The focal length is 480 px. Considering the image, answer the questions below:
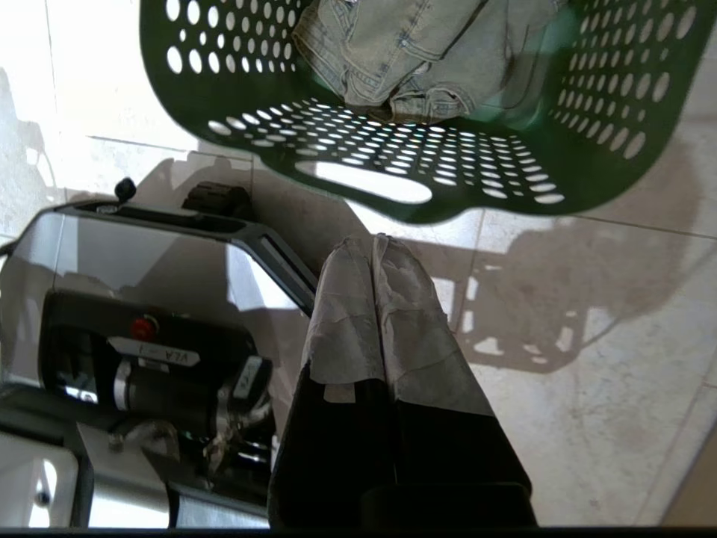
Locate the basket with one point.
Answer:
(520, 208)

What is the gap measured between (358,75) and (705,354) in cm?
58.2

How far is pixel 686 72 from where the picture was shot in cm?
32.0

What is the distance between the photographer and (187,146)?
0.724 meters

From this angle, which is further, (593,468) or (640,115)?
(593,468)

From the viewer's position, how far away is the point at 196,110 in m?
0.409

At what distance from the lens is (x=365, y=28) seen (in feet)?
1.696

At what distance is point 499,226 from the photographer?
677 millimetres

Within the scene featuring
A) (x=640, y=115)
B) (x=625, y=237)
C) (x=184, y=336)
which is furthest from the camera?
(x=625, y=237)

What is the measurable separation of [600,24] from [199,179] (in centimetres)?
54.8

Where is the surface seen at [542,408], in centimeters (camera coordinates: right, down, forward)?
(27.4, 20.9, 75.5)

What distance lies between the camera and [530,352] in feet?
2.383

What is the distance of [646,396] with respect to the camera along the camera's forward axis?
0.714m

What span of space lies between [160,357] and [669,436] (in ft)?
2.333

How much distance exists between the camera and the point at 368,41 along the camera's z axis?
52.9 cm

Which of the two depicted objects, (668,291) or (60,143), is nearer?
(668,291)

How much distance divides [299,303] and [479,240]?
30.2cm

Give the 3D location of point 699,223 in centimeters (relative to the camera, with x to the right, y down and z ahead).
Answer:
(41.7, -5.6, 62.6)
